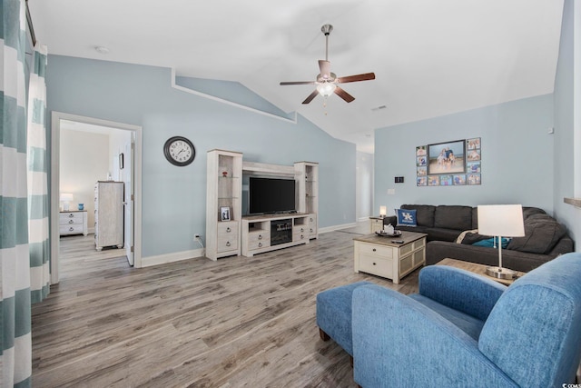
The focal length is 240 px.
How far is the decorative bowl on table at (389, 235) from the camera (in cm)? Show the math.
Edges: (374, 233), (402, 233)
True span ≈ 38.5 cm
Span in the image = 402 − 374 = 28 px
Depth = focal length × true span / span in the image = 240 × 38.5 / 28 = 330.0 cm
